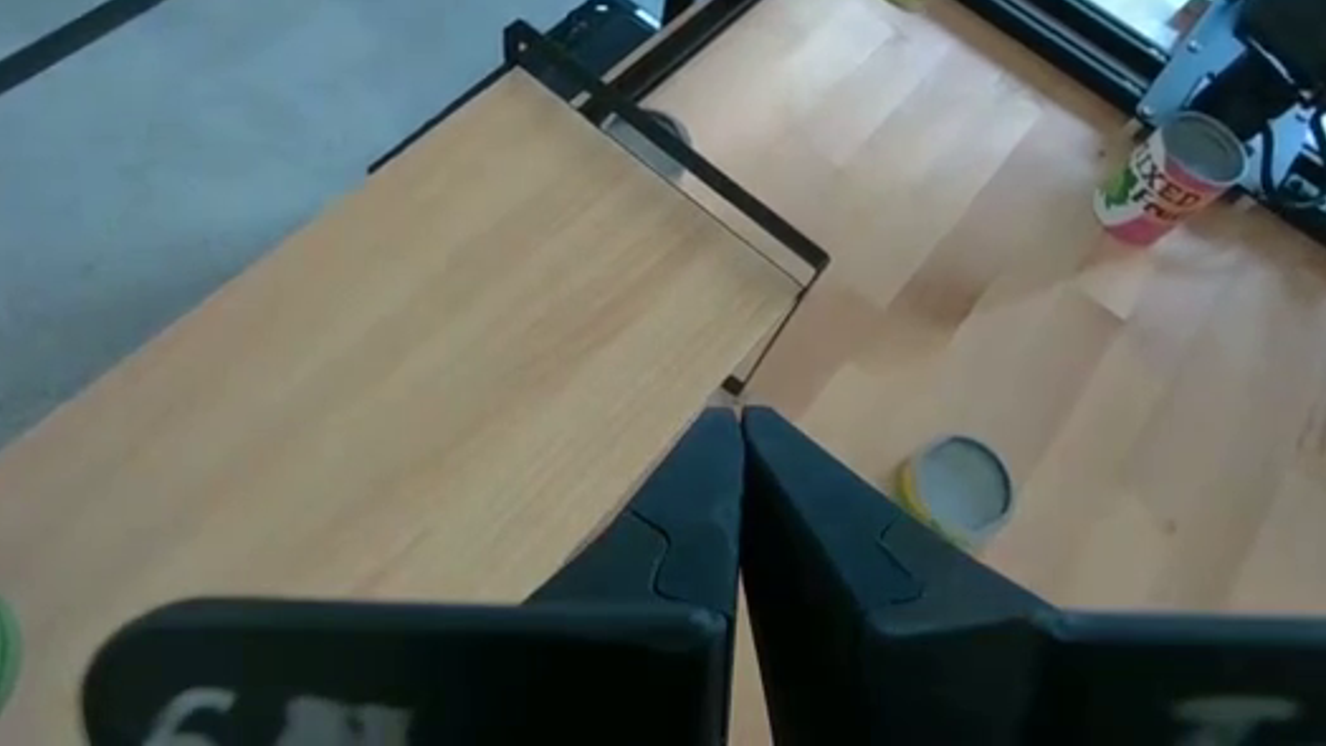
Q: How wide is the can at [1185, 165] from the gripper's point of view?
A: 0.063 m
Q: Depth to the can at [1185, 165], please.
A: 0.583 m
